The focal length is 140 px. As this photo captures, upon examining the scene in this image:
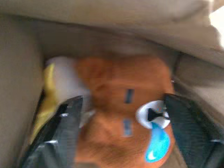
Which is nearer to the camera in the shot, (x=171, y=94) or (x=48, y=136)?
(x=48, y=136)

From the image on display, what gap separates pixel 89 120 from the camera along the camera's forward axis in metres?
0.104

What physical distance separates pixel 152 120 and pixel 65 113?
0.069 metres

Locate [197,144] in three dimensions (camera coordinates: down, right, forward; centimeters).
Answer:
(3.0, 4.3, 6.9)

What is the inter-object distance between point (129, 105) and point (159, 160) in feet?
0.165

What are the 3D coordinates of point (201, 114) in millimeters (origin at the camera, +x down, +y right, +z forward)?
(16, 47, 73)

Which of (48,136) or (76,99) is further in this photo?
(76,99)

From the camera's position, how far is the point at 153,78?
11.3cm

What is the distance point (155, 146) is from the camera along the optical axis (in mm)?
103

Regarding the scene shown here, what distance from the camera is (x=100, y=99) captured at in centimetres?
11.0

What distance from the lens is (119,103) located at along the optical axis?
0.352 feet

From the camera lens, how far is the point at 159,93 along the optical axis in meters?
0.113

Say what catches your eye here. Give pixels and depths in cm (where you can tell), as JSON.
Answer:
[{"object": "white toy", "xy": [64, 82]}, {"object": "brown toy", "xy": [119, 105], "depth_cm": 10.7}]

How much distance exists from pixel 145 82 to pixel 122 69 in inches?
0.84

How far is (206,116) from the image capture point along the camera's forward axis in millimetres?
72

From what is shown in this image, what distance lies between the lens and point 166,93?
0.098 metres
